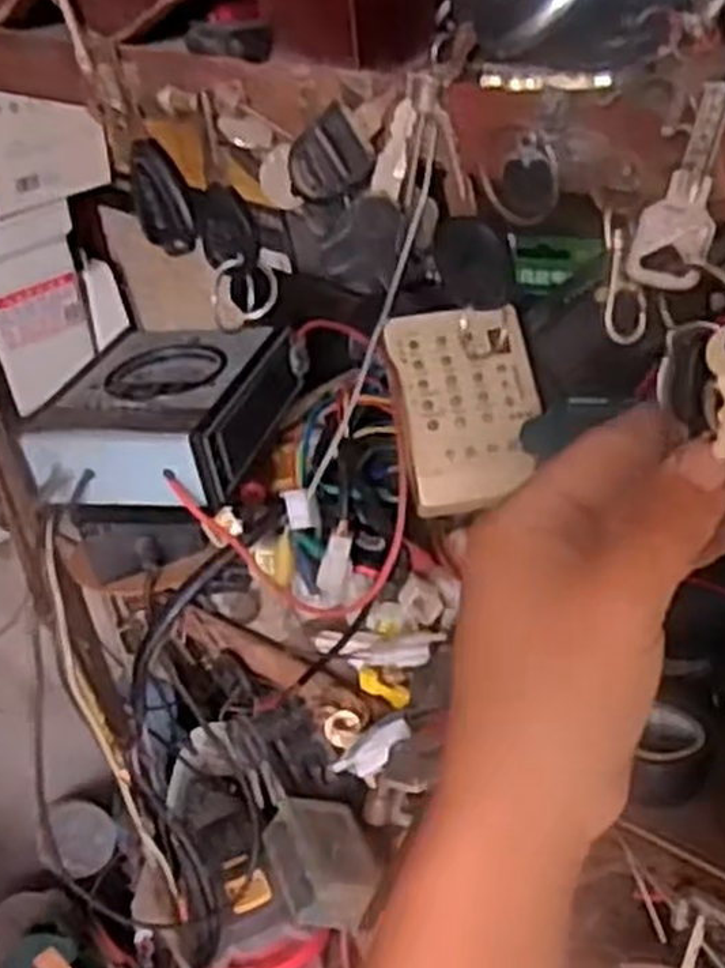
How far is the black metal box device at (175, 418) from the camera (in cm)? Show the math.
Endpoints: (27, 418), (285, 418)
Real size ≈ 14.3 cm
Size in the image = 285 - 27 = 258 px
Focal length ≈ 1070 px
Distance from the camera = focal length · real size / size in the image = 1070 · 14.3 / 258 = 59.3 cm
